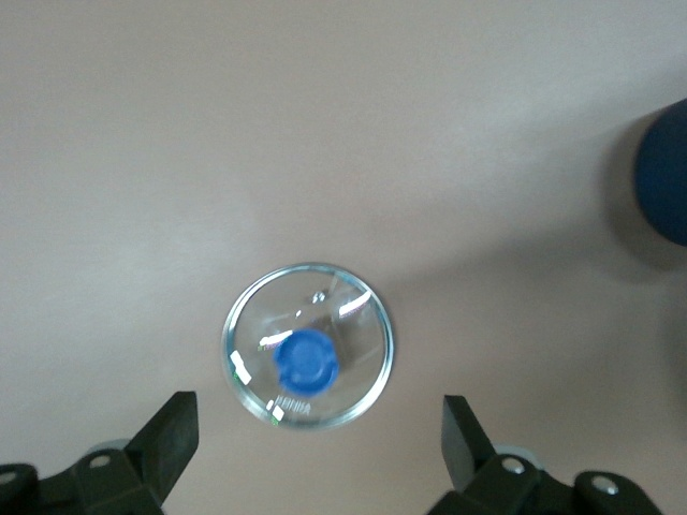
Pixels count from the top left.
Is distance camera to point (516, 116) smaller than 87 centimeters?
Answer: Yep.
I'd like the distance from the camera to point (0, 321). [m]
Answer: It's 0.410 meters away.
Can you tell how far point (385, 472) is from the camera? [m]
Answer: It's roughly 0.433 meters from the lens.
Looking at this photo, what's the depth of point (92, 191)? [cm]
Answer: Estimated at 40.6 centimeters.
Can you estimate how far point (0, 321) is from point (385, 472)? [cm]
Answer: Roughly 41.8 centimeters in a straight line.
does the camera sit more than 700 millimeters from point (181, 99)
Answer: Nope.
